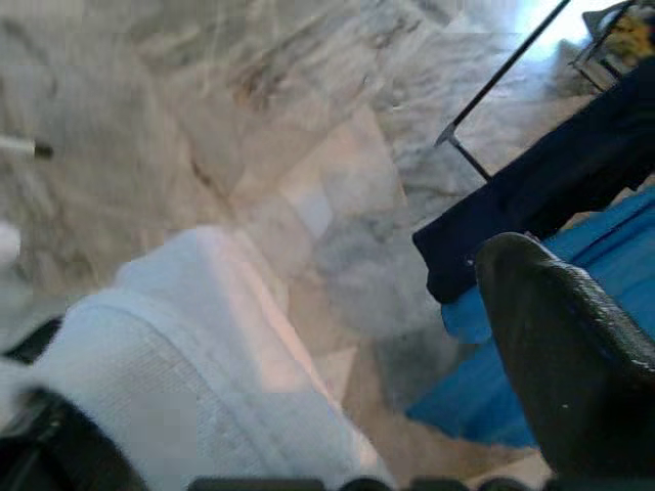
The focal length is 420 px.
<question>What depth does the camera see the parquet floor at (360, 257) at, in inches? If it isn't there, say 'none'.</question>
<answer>none</answer>
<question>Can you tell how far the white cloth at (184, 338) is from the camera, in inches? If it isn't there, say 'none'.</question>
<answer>2.8 inches.</answer>
